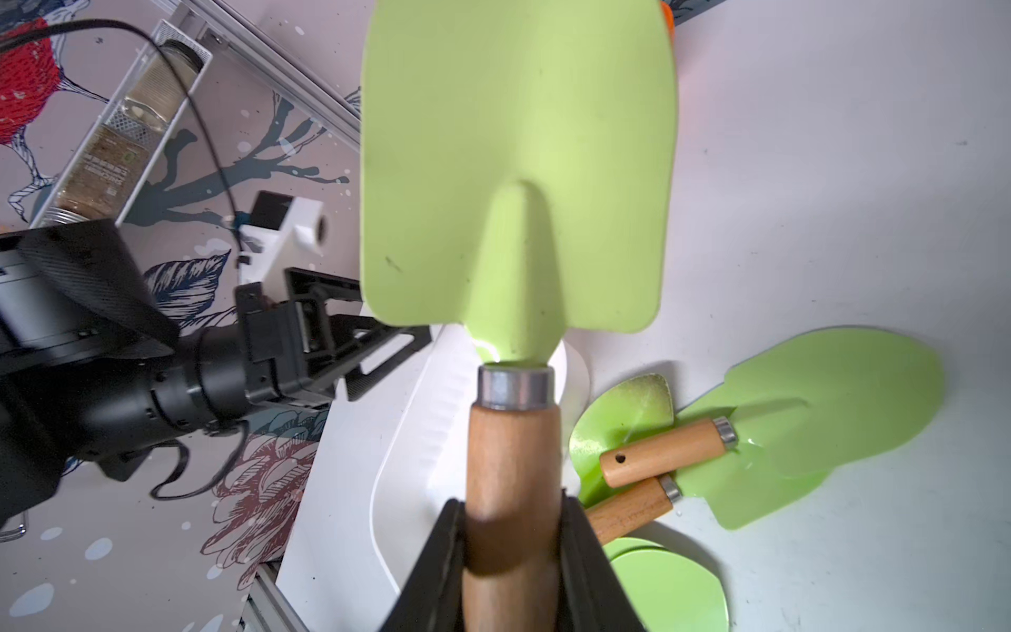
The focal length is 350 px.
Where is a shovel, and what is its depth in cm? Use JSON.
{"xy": [517, 130], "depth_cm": 7.6}
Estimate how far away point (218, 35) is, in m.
0.505
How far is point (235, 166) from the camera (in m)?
0.551
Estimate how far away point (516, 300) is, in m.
0.074
